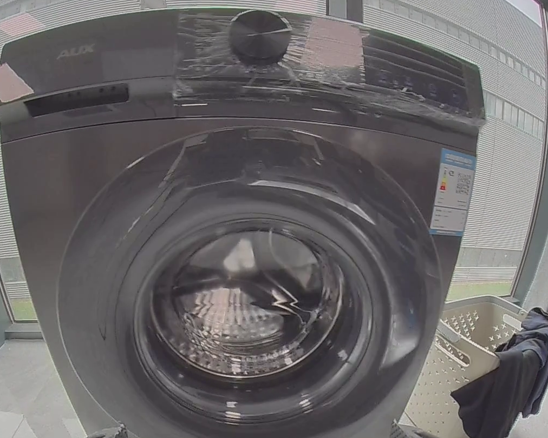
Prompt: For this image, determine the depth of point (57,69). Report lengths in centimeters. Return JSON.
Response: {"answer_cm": 23.1}

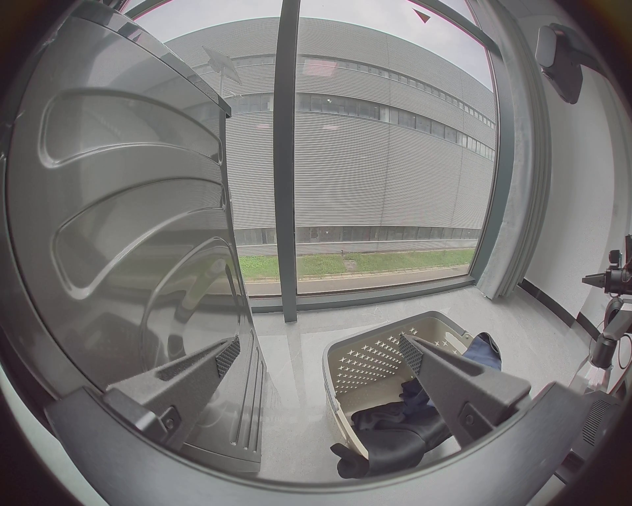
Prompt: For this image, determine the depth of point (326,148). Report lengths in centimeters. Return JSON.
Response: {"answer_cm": 67.3}

